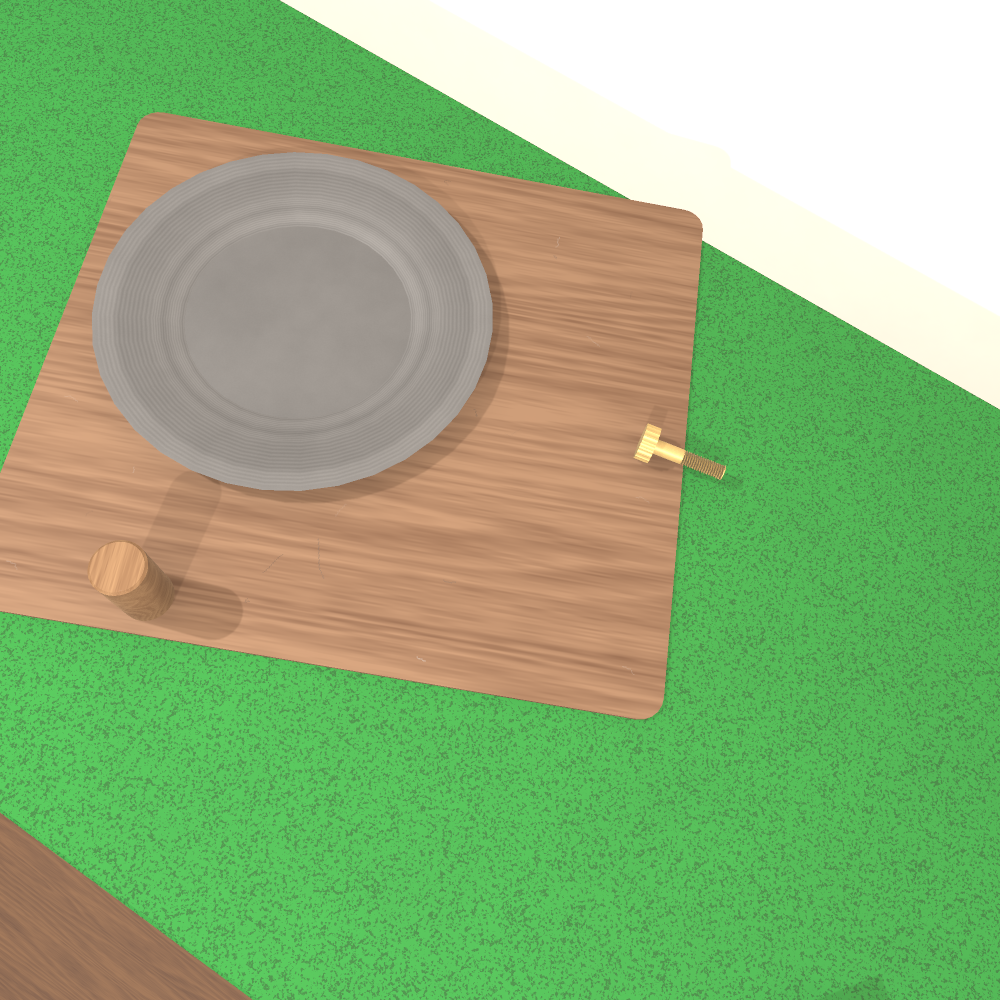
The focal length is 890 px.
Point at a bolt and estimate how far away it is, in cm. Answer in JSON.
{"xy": [673, 453], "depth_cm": 56.6}
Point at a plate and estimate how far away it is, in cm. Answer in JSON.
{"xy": [292, 321], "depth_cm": 59.0}
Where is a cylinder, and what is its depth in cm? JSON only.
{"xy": [131, 580], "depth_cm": 46.4}
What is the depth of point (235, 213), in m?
0.610
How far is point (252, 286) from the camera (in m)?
0.597
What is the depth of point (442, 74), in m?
1.048
